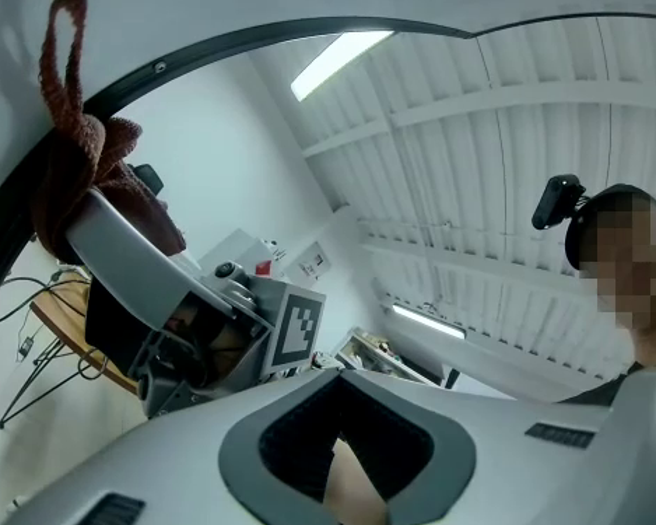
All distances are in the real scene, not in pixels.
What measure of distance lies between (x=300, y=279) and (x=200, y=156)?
1.83m

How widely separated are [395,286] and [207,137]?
351.0 centimetres

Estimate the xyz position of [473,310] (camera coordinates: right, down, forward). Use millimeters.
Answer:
(1966, 660, 2466)

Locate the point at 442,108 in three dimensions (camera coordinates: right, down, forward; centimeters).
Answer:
(76.4, -104.6, 111.3)

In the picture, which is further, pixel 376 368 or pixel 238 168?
pixel 376 368

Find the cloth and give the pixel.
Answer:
[73, 161]

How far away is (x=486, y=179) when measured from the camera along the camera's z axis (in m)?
1.32

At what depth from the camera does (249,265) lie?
186.9 cm

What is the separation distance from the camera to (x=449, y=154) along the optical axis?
1417 millimetres

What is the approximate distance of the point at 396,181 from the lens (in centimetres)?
203.5

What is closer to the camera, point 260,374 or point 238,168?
point 260,374

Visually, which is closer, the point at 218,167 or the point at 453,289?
the point at 218,167

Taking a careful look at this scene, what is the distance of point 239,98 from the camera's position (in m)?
1.95

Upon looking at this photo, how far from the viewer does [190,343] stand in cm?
11.2

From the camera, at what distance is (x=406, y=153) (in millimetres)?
1707

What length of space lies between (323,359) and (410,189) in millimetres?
1761

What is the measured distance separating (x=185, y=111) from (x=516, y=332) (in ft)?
15.15

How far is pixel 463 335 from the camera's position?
7.297 feet
